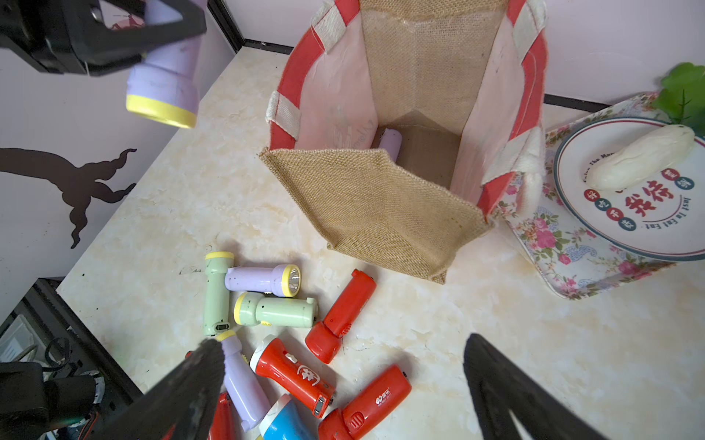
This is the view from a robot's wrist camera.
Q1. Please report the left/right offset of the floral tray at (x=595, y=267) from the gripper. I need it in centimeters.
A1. right 33.0

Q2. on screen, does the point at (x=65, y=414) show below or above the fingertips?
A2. below

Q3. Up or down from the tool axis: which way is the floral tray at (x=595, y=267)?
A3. down

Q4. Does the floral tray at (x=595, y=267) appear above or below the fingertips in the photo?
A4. above

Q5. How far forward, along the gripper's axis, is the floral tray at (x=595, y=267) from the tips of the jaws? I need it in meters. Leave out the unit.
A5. 0.200

